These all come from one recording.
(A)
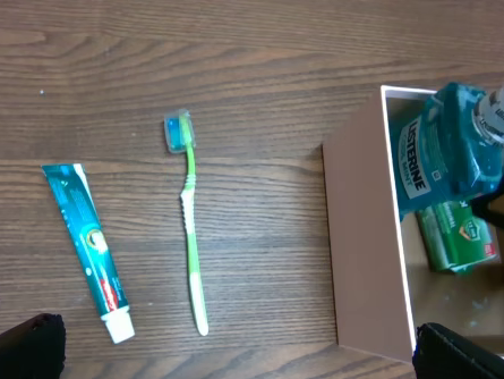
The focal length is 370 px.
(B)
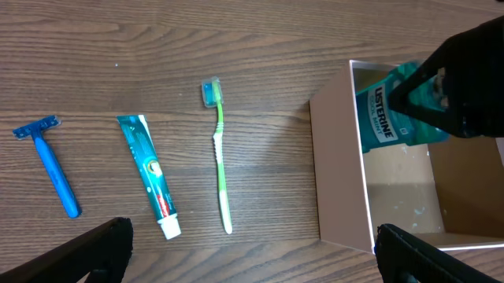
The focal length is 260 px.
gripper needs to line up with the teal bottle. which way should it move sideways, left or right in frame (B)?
right
